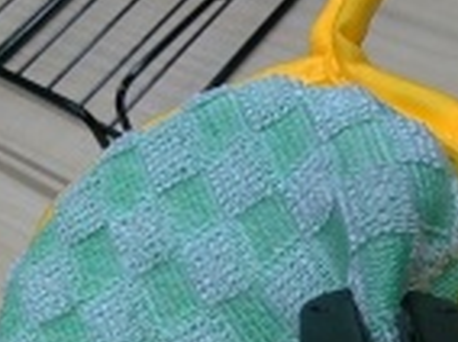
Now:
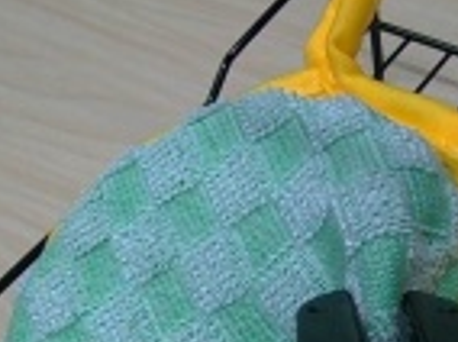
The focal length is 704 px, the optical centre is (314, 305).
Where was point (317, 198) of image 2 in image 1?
moved
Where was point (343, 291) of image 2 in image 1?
moved
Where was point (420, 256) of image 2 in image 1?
moved
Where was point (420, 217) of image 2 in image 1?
moved
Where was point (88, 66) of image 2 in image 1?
out of view
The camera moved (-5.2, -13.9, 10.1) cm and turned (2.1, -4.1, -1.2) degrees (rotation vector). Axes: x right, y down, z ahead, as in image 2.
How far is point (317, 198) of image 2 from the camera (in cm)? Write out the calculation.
Same point in image 1: it moved, so can't triangulate
Depth by eye ≈ 12.4 cm
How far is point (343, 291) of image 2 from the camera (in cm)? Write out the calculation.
Same point in image 1: it moved, so can't triangulate
Depth by eye ≈ 11.0 cm
